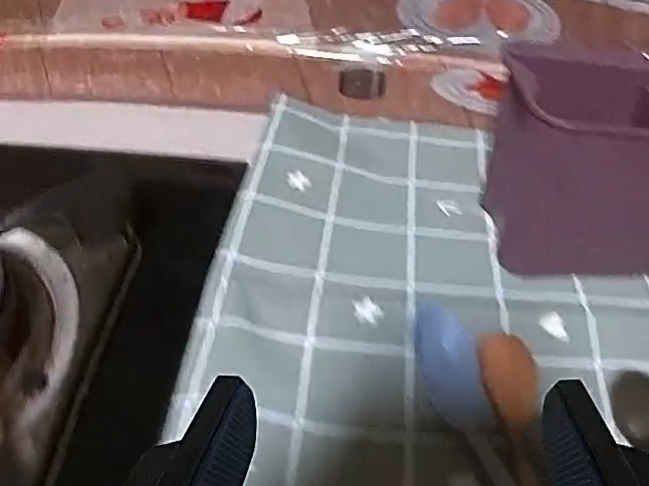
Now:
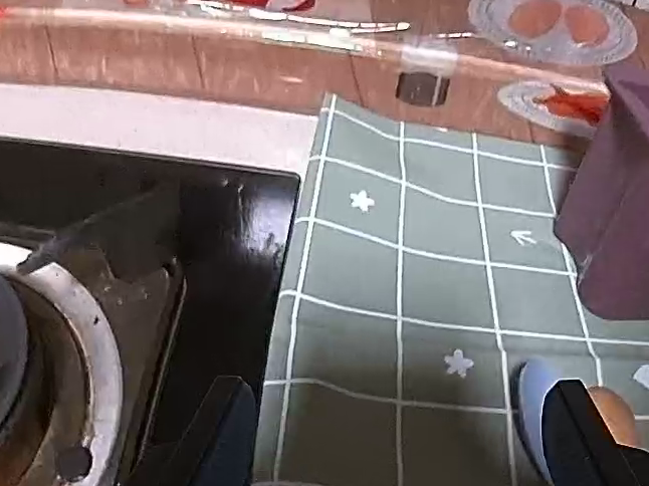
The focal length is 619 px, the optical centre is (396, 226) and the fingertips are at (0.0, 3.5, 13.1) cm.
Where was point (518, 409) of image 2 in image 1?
[419, 352]
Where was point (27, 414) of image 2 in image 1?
out of view
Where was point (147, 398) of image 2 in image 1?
[97, 334]
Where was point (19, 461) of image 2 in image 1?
out of view
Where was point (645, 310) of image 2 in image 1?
[562, 268]
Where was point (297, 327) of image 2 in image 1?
[229, 281]
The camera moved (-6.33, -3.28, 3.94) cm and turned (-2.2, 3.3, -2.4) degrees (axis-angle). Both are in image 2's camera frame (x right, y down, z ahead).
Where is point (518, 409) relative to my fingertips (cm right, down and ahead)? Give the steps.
Same point in image 1: (419, 352)
Lens distortion: small
Without the rotation = (419, 352) rotated by (2.2, -3.3, 2.4) degrees = (379, 328)
Shift in x = 379 − 518 = -139 px
Pixels from centre = 379 − 396 = -17 px
Depth = (focal length × move right − pixels from centre × move ahead) / shift = (619 × (-6.33) − (-17) × 3.94) / (-139) = (-3918.27 − (-66.98)) / (-139) = -3851.29 / (-139) = 27.7 cm
Right of the camera ≈ 5.7 cm
Down from the camera ≈ 8.6 cm
From the fingertips = (right, down, depth) − fingertips = (5.7, 8.6, 27.7) − (0.0, 3.5, 13.1) = (5.7, 5.1, 14.6) cm
Between the fingers? no
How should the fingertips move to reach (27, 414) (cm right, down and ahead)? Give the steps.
Same point in image 1: out of view, so can't triangulate
Estimated depth ≈ 19.3 cm
Right of the camera ≈ -13.8 cm
Down from the camera ≈ 7.0 cm
From the fingertips = (right, down, depth) − fingertips = (-13.8, 7.0, 19.3) − (0.0, 3.5, 13.1) = (-13.8, 3.5, 6.2) cm
Between the fingers? no
